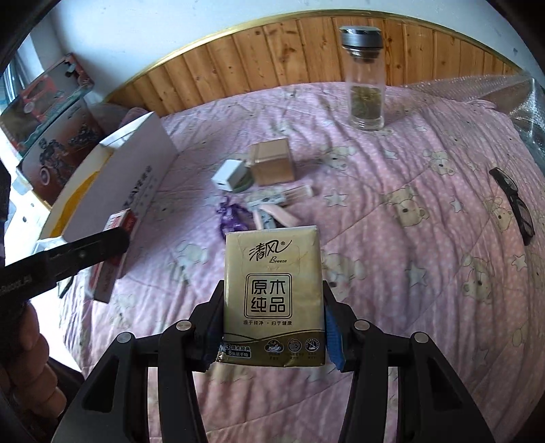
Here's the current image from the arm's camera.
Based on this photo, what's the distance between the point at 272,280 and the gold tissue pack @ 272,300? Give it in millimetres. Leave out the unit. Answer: 10
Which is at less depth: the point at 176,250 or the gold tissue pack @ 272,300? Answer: gold tissue pack @ 272,300
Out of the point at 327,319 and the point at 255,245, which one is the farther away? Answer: point at 255,245
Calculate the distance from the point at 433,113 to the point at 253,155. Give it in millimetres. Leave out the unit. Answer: 417
